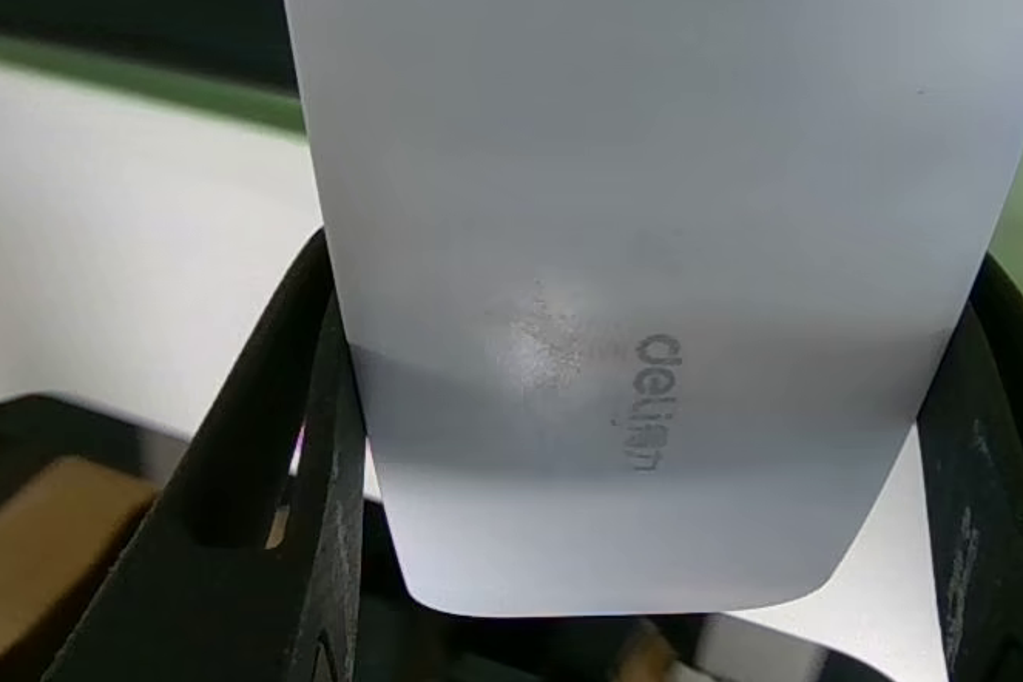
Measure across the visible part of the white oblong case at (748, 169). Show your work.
Actual size ~ 7.0 cm
Endpoints: (315, 169), (1016, 169)
Apparent size = 1016 - 315 = 701 px
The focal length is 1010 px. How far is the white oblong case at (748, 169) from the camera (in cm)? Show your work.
Distance = focal length * actual size / apparent size = 1010 * 7.0 / 701 = 10.1 cm
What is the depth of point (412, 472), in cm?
13.6
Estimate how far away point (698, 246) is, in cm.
10.8
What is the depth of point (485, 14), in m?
0.091
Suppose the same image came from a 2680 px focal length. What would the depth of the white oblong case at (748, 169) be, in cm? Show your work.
Distance = focal length * actual size / apparent size = 2680 * 7.0 / 701 = 26.8 cm
